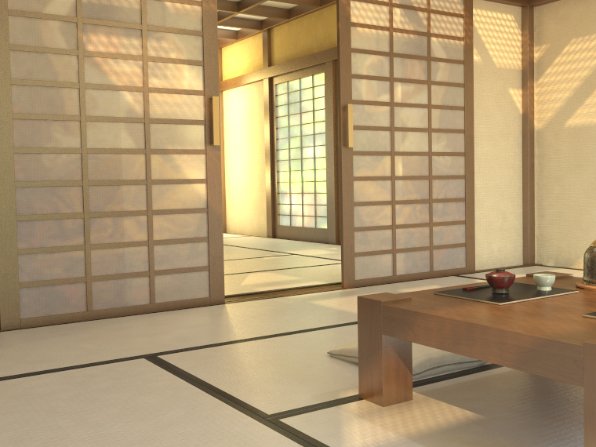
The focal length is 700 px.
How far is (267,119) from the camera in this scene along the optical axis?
31.8 ft

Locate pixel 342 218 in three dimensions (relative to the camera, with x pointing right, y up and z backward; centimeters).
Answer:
(31, 4, -488)

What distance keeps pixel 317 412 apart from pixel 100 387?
2.80 ft

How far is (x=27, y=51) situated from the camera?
3.71m

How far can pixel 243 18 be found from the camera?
9.52 metres

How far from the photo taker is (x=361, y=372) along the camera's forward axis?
2.37m

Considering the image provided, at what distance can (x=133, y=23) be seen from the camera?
4.02 m

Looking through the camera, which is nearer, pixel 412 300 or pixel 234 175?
pixel 412 300

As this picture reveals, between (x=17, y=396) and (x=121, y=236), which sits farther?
(x=121, y=236)

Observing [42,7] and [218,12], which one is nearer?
[42,7]

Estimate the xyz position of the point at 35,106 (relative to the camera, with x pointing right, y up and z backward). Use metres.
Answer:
(-1.41, 0.63, -3.74)

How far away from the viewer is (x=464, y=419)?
215 centimetres

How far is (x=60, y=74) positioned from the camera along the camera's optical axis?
12.5 feet

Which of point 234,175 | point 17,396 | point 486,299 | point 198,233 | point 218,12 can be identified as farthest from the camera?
point 234,175

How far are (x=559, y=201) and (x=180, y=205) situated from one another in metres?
3.35

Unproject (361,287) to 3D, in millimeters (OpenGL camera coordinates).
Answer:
(451, -451, -4908)

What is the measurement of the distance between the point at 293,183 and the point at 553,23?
4294 mm

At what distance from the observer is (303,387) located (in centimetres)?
253

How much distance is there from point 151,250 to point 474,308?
243 cm

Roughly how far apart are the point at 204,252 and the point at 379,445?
2.54 metres

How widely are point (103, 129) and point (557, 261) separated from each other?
3.95m

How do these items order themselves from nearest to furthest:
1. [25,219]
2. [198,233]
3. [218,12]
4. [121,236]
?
[25,219], [121,236], [198,233], [218,12]

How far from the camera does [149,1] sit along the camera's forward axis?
4064 millimetres
